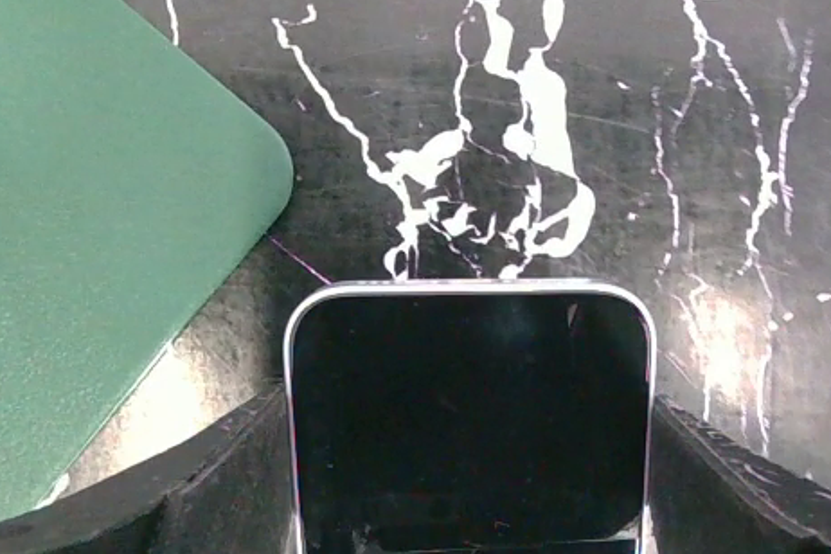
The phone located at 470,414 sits 0.007 m from the gripper's fingertips.
